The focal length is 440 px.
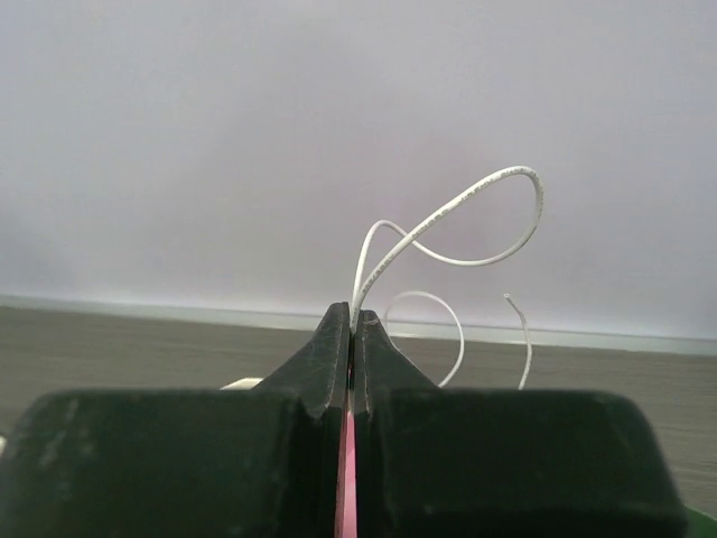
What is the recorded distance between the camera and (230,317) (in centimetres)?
64.5

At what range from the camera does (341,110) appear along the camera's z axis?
0.422 meters

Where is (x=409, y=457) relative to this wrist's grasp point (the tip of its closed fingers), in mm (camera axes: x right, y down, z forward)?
(6, -4, -118)

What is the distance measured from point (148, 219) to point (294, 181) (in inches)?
8.41

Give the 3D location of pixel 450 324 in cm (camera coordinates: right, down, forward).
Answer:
(12.5, 7.7, 60.6)

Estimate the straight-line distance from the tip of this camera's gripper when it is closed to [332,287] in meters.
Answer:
0.450

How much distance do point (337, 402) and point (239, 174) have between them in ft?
1.492

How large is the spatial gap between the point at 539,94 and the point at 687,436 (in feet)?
1.305

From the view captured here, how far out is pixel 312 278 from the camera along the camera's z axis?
592 mm

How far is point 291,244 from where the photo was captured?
55.3cm

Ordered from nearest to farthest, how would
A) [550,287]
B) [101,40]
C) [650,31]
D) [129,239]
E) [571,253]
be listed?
[650,31]
[101,40]
[571,253]
[550,287]
[129,239]

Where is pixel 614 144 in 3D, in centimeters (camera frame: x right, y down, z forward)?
(23.7, -11.6, 40.4)

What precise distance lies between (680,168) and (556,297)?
0.655ft

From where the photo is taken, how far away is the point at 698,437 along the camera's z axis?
1.536ft

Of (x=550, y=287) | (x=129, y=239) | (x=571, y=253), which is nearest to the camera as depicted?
(x=571, y=253)

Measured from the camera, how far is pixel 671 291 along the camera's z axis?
20.37 inches

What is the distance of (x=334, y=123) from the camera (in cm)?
43.2

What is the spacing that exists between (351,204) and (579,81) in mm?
251

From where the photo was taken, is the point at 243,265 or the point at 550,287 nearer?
the point at 550,287

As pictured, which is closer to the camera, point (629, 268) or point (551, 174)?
point (551, 174)

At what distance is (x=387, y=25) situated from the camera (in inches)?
14.33

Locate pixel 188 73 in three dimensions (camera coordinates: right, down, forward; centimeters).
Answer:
(-16.4, -18.7, 41.8)

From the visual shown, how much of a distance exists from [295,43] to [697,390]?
57.8 cm

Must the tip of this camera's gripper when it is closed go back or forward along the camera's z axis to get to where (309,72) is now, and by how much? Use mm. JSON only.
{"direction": "forward", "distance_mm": 251}

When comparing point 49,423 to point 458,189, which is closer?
point 49,423

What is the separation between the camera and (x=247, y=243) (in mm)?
565

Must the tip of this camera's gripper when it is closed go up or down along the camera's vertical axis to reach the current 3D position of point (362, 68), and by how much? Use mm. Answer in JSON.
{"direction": "up", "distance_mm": 197}
